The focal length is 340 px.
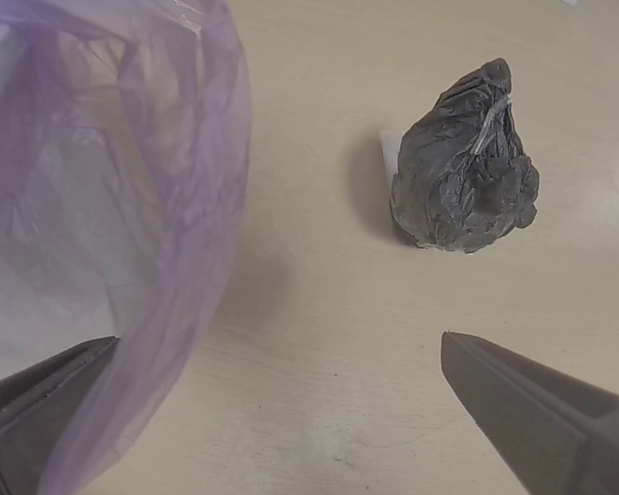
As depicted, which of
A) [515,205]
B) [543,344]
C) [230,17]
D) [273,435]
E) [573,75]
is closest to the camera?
[515,205]

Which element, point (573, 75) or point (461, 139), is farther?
point (573, 75)

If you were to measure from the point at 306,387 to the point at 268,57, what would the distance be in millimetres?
337

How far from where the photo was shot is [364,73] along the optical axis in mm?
361

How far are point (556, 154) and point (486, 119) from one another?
29.2 cm

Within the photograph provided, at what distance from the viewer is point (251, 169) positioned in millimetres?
310

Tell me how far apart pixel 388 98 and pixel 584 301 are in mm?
313

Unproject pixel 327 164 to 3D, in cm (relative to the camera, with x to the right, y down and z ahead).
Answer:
(1.8, -7.8, 32.1)

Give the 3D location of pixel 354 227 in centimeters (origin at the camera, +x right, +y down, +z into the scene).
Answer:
(4.0, -1.8, 30.9)

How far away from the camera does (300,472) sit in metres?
0.249

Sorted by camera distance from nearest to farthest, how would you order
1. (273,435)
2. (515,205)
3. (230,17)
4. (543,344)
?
1. (515,205)
2. (273,435)
3. (543,344)
4. (230,17)

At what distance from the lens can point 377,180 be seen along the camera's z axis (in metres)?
0.324

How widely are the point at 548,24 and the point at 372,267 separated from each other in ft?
1.908

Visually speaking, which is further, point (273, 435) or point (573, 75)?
point (573, 75)

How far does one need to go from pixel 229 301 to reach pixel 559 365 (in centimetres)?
32.0

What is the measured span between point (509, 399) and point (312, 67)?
37.1 cm

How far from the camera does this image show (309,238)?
0.985ft

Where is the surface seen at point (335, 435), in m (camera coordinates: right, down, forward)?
(0.022, 0.148, 0.261)

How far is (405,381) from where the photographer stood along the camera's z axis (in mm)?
279

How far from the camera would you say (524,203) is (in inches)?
6.91

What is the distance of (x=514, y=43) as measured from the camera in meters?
0.428

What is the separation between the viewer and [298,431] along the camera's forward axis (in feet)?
0.846

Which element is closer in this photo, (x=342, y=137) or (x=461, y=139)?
(x=461, y=139)
